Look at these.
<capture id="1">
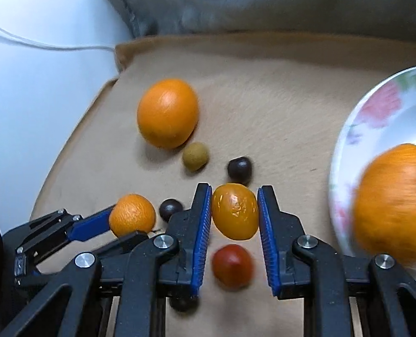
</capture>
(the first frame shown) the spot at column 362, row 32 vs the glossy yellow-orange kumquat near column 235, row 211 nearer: The glossy yellow-orange kumquat near column 235, row 211.
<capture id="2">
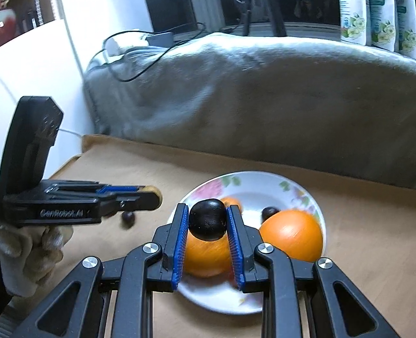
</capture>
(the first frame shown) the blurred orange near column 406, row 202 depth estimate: 9.1 cm.
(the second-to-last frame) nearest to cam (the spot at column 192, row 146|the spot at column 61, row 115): The spot at column 192, row 146.
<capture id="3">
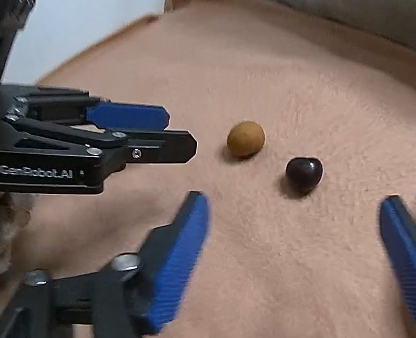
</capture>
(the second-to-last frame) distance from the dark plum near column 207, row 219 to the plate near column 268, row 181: 15.3 cm.
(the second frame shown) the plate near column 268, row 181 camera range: 25.0 cm.
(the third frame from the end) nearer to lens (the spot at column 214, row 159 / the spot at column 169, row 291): The spot at column 169, row 291.
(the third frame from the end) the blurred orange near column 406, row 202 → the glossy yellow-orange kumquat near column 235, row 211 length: 8.2 cm.
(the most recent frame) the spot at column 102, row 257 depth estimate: 21.1 cm.
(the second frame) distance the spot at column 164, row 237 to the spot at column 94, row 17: 61.1 cm.
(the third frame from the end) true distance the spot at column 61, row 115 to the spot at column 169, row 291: 40.6 cm.
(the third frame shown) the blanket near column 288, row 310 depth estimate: 16.1 cm.
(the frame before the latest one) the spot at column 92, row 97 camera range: 43.4 cm.
